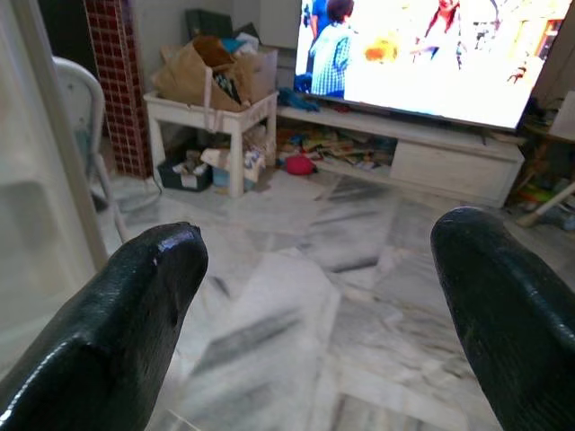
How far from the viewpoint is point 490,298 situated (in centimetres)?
7.4

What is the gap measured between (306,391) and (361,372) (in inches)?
6.26

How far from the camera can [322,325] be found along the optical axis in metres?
1.08

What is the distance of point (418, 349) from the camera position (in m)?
1.03

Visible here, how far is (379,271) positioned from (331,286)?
0.20 metres

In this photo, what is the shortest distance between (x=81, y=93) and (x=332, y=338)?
862mm

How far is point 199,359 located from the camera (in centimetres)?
95.7

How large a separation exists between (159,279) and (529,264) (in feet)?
0.24

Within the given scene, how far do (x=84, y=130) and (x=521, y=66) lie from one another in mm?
1715

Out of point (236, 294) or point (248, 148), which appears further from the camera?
point (248, 148)

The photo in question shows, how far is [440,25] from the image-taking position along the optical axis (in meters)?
1.61

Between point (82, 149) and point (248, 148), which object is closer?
point (82, 149)

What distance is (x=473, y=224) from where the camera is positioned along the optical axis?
0.278ft

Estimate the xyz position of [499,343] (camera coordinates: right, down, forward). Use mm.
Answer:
(42, 26, 72)

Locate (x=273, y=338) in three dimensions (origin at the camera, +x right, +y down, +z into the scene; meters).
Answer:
(-0.038, 0.352, 1.028)

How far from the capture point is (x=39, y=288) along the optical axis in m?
0.63

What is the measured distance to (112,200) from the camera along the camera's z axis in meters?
0.88

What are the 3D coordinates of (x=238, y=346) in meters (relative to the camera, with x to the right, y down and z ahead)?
(-0.133, 0.365, 1.001)

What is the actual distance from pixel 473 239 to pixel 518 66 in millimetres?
1891

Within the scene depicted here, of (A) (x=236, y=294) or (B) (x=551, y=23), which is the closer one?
(A) (x=236, y=294)

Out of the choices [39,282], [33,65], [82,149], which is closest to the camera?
[33,65]

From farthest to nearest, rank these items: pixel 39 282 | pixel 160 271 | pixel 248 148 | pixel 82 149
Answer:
1. pixel 248 148
2. pixel 82 149
3. pixel 39 282
4. pixel 160 271

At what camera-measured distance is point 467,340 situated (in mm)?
85
